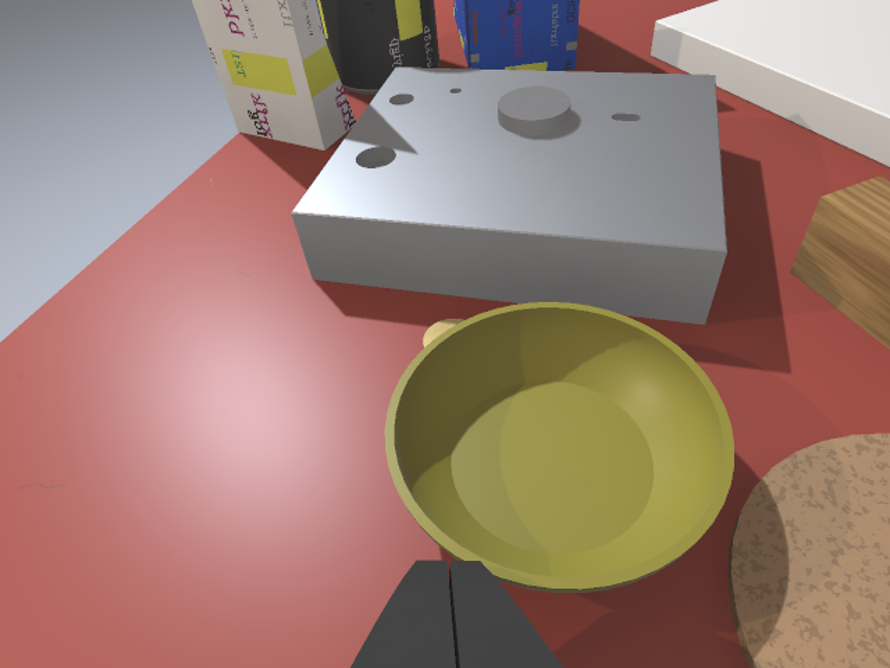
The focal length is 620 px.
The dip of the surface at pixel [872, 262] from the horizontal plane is 90 degrees.
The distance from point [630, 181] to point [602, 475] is 108 mm.
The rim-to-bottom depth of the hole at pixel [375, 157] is 6 mm.
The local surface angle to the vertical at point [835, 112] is 0 degrees.
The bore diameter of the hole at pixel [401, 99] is 11 mm.
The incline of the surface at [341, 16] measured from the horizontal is 90 degrees.
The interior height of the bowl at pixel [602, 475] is 19 mm.
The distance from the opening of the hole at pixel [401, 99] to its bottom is 4 mm.
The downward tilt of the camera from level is 46 degrees.
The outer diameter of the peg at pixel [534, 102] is 30 mm.
